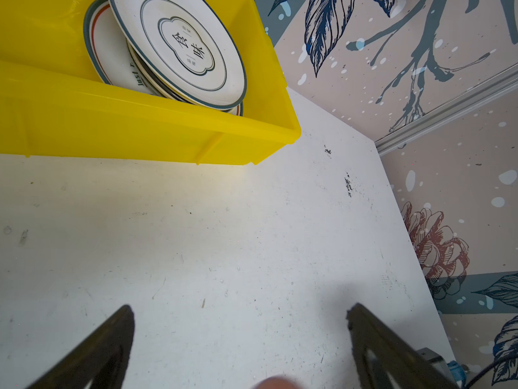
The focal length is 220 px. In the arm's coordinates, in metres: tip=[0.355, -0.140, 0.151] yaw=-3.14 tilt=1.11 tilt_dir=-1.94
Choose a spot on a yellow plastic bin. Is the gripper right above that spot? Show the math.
Yellow plastic bin: pixel (22, 98)
Where the gripper would land: (145, 321)
Offset right in the image ≈ -0.111 m
Offset up in the image ≈ 0.097 m
Image right, in the arm's axes = (cos(yaw), sin(yaw)) = (cos(-3.14), sin(-3.14)) = (-1.000, -0.002)
Image up, in the arm's axes = (-sin(yaw), cos(yaw)) = (0.002, -1.000)
Move = offset right × image right + offset up × image up = -0.111 × (-1.000, -0.002) + 0.097 × (0.002, -1.000) = (0.111, -0.097) m
New position = tip + move = (0.355, -0.140) + (0.111, -0.097) = (0.466, -0.237) m
Length of the move = √(0.111² + (-0.097)²) = 0.147 m
Lined up (within 0.02 m)? 0.147 ≥ 0.02, so no
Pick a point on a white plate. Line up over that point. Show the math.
White plate: pixel (178, 35)
Where the gripper would land: (145, 321)
Offset right in the image ≈ -0.038 m (measured parallel to the ground, though from here the point appears right of the landing spot)
Offset up in the image ≈ 0.274 m
Image right, in the arm's axes = (cos(yaw), sin(yaw)) = (cos(-3.14), sin(-3.14)) = (-1.000, -0.002)
Image up, in the arm's axes = (-sin(yaw), cos(yaw)) = (0.002, -1.000)
Move = offset right × image right + offset up × image up = -0.038 × (-1.000, -0.002) + 0.274 × (0.002, -1.000) = (0.039, -0.274) m
New position = tip + move = (0.355, -0.140) + (0.039, -0.274) = (0.394, -0.414) m
Length of the move = √(0.039² + (-0.274)²) = 0.277 m
Lined up already (within 0.02 m)? 0.277 ≥ 0.02, so no
